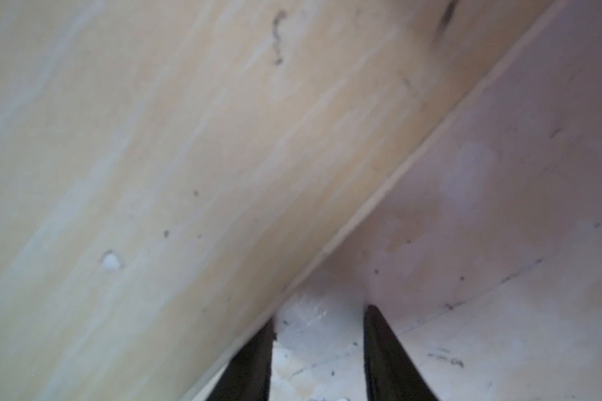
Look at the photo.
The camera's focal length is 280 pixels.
fingertip distance (the pale wooden board @ [112, 119]): 8 cm.
